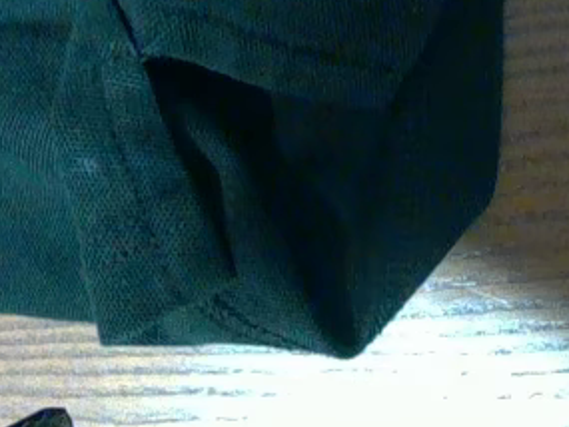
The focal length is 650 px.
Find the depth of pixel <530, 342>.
12.1 centimetres
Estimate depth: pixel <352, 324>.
12.1 centimetres
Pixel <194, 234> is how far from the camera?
12.1 centimetres
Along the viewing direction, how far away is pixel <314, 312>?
12.0 centimetres
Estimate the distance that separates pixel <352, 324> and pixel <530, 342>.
3.6 centimetres
